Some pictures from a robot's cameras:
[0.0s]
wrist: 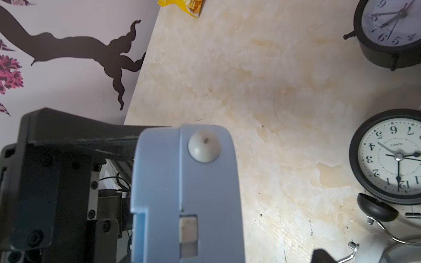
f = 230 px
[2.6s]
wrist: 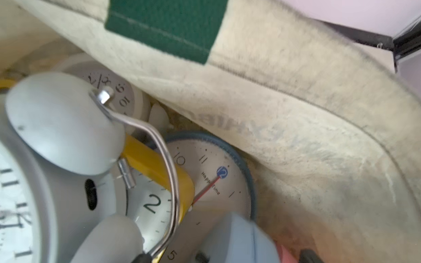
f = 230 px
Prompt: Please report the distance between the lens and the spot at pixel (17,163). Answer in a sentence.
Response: The estimated depth of the spot at pixel (17,163) from the camera is 87 mm.

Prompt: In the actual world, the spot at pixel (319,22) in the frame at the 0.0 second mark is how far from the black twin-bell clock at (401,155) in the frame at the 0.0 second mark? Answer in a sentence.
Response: As the crow flies, the spot at pixel (319,22) in the frame at the 0.0 second mark to the black twin-bell clock at (401,155) in the frame at the 0.0 second mark is 202 mm.

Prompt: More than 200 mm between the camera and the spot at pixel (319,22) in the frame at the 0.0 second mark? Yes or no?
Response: Yes

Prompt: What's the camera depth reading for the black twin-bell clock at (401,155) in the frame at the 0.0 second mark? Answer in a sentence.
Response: Measured from the camera, the black twin-bell clock at (401,155) in the frame at the 0.0 second mark is 201 mm away.

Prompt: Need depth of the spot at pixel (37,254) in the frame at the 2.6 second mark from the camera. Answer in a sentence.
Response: The spot at pixel (37,254) in the frame at the 2.6 second mark lies at roughly 88 mm from the camera.

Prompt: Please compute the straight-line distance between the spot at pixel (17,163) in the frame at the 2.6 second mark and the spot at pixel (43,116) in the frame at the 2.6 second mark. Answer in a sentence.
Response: The actual distance between the spot at pixel (17,163) in the frame at the 2.6 second mark and the spot at pixel (43,116) in the frame at the 2.6 second mark is close to 18 mm.

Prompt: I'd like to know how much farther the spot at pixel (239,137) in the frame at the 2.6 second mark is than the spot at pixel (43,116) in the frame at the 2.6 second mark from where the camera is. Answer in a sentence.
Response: The depth of the spot at pixel (239,137) in the frame at the 2.6 second mark minus the depth of the spot at pixel (43,116) in the frame at the 2.6 second mark comes out to 52 mm.

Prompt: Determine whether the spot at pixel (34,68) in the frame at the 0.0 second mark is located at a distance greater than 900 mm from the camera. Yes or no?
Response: No

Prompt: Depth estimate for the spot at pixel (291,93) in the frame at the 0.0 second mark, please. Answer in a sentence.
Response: The spot at pixel (291,93) in the frame at the 0.0 second mark lies at roughly 329 mm from the camera.

